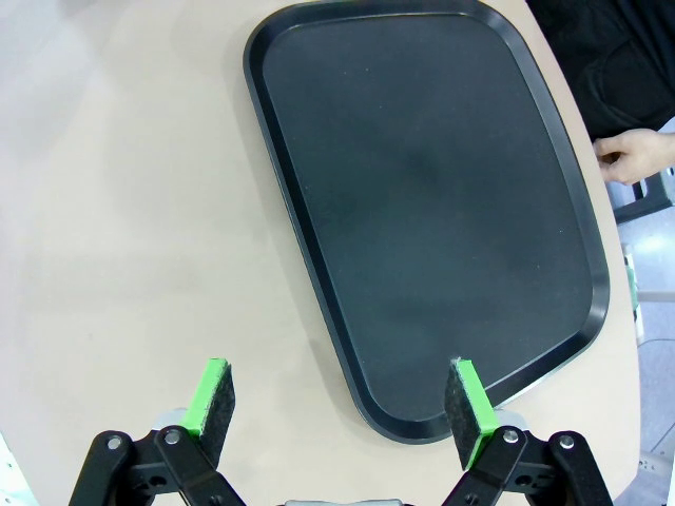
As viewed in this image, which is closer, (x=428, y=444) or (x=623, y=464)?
(x=428, y=444)

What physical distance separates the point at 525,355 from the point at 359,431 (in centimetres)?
15.0

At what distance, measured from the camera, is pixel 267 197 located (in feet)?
0.82

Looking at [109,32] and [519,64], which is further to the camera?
[519,64]

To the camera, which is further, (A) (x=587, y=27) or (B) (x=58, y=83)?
(A) (x=587, y=27)

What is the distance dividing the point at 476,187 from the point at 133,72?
0.919 ft

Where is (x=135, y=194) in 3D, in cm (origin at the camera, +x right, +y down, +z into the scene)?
(-13.8, -4.6, 23.0)

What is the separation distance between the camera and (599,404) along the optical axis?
0.31 metres

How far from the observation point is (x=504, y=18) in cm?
29.2

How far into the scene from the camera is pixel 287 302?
0.25 m

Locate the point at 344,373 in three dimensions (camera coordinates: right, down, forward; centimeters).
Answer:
(0.3, 7.2, 23.9)

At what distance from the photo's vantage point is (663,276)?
4.898 feet

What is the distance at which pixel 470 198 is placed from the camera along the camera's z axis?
28.0 cm

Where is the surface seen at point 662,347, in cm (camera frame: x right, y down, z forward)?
(177.7, 46.9, 150.0)

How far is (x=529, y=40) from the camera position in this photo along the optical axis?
317 millimetres

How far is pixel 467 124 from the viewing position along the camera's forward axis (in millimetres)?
285

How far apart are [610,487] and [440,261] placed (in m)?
0.38

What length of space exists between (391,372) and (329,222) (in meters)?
0.11

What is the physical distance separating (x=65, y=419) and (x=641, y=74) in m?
0.67

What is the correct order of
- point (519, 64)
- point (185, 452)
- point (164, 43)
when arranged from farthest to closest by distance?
point (519, 64)
point (164, 43)
point (185, 452)

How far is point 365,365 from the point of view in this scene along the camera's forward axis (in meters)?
0.25

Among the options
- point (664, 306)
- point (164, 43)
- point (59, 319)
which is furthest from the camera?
point (664, 306)

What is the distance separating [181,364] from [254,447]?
76 mm
